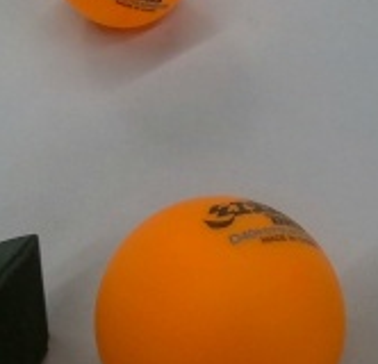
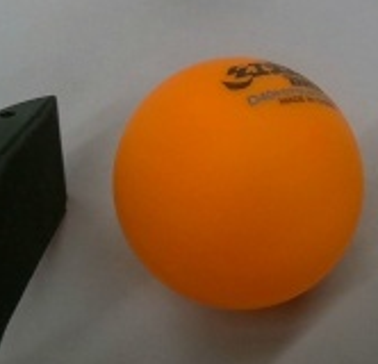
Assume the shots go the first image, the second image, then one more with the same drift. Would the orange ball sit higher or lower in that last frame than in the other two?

higher

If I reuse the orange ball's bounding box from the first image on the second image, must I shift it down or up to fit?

up

